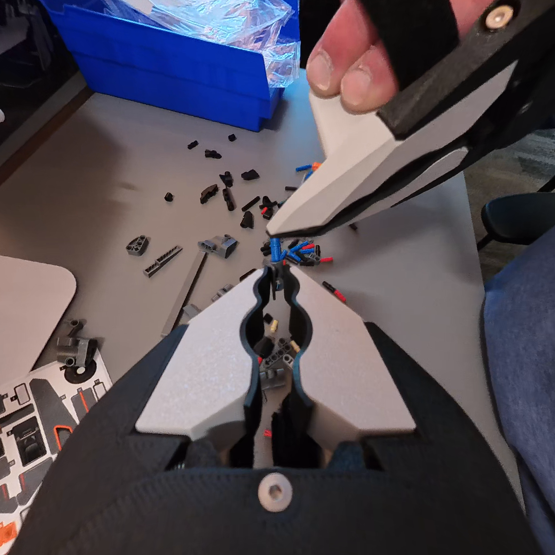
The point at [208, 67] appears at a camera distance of 14.9 inches.
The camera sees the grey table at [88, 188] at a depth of 13.7 inches.
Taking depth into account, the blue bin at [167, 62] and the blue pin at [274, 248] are 15.1 inches apart.
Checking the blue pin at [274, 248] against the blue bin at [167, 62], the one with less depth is the blue pin.
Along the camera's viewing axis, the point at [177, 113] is 17.6 inches out.
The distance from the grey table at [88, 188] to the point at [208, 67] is 8.4 inches.
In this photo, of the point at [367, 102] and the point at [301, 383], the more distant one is the point at [367, 102].
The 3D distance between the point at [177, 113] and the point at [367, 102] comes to 16.6 inches.
